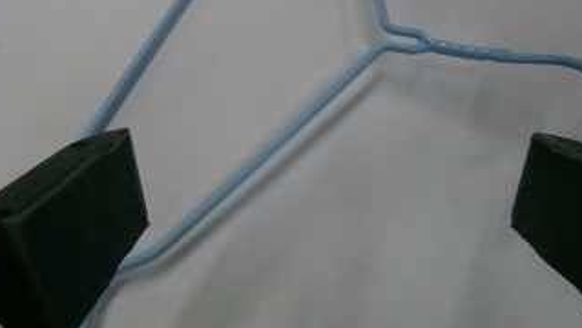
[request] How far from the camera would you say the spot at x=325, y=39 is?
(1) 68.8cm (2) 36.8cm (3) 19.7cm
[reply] (3) 19.7cm
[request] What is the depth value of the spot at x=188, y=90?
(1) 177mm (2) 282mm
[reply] (1) 177mm
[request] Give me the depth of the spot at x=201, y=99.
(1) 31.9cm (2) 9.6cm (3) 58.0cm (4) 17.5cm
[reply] (4) 17.5cm
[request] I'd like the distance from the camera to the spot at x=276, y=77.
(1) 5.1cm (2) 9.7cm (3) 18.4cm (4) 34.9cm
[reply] (3) 18.4cm
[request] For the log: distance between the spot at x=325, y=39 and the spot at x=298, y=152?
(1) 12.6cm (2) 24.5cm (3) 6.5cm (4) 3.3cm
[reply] (3) 6.5cm
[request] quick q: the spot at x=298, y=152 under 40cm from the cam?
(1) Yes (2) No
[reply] (1) Yes
